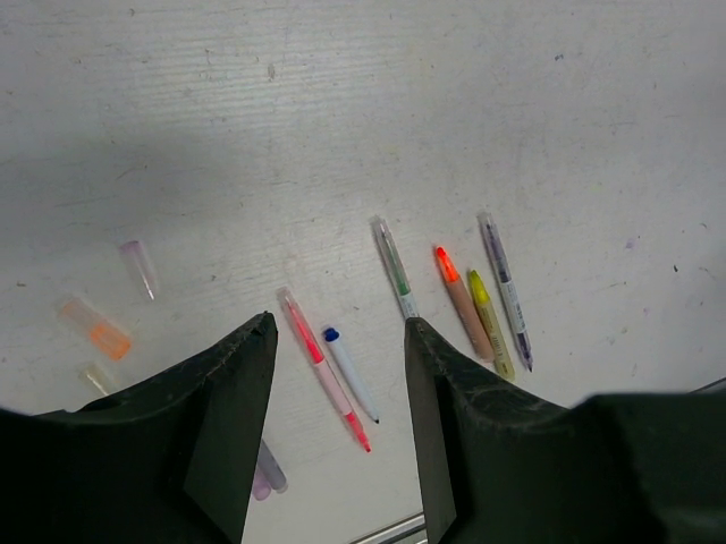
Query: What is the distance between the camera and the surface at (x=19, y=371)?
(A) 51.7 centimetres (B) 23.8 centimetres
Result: (B) 23.8 centimetres
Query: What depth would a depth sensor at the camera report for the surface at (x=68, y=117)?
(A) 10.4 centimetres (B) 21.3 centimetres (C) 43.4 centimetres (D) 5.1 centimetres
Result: (B) 21.3 centimetres
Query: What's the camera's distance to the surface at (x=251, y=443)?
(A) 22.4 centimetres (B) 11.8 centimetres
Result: (B) 11.8 centimetres
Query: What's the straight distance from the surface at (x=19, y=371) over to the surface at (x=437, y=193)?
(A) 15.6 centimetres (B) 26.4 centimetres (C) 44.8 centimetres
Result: (B) 26.4 centimetres
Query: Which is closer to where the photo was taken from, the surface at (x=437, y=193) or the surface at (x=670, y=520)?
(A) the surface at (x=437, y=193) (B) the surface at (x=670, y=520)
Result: (B) the surface at (x=670, y=520)
